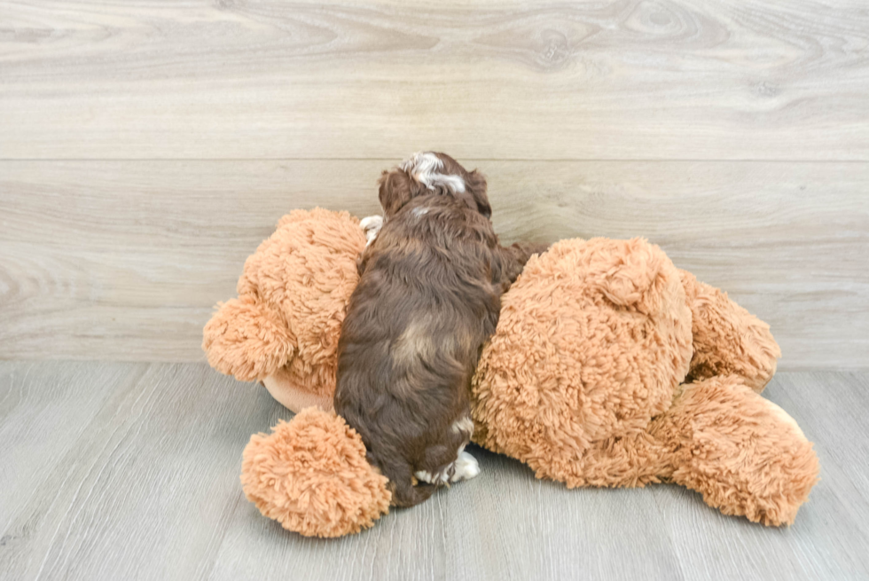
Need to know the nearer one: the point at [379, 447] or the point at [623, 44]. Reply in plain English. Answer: The point at [379, 447] sits closer.
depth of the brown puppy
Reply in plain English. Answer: The depth is 63.5 cm.
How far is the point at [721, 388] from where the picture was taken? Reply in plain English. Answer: Approximately 68.4 cm.
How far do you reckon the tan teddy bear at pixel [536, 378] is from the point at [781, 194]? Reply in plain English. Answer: Close to 30.2 cm.
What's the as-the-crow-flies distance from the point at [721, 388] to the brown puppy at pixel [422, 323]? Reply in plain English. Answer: They're about 24.3 cm apart.
